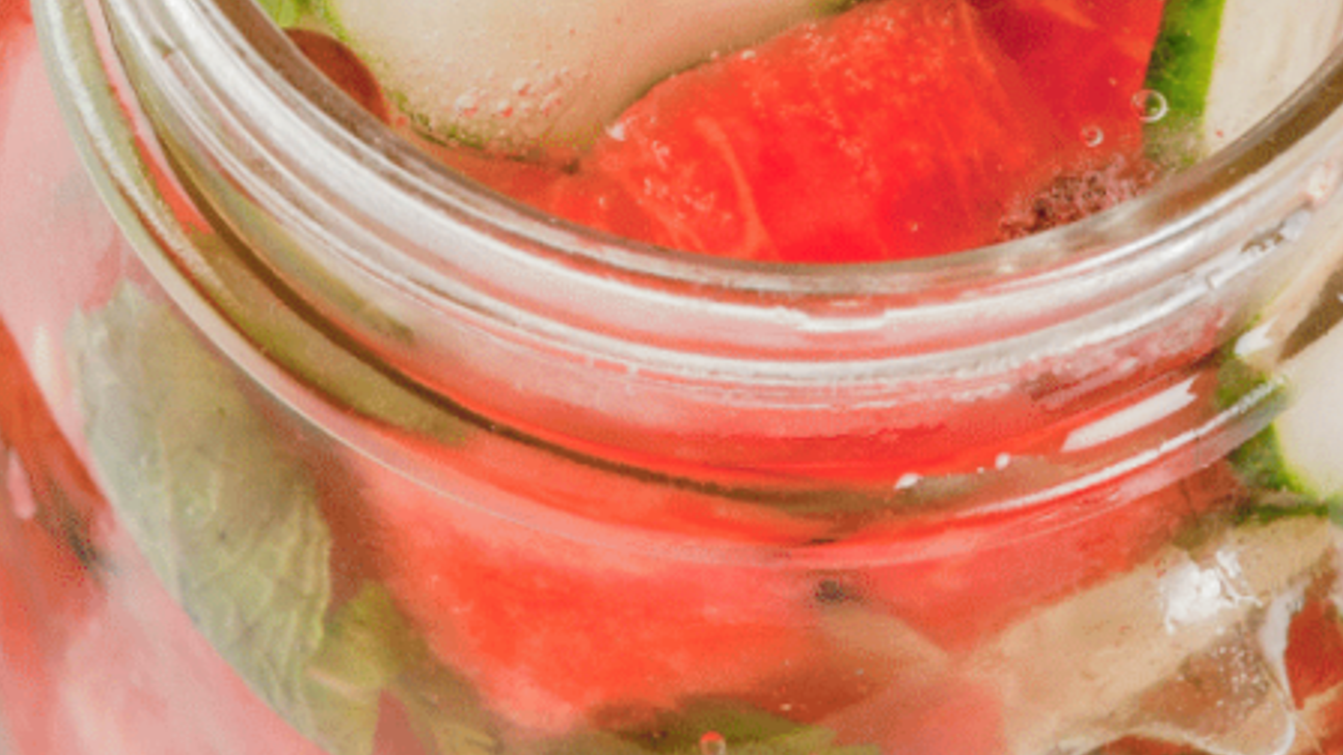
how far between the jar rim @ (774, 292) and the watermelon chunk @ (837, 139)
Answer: It comes to 2 centimetres.
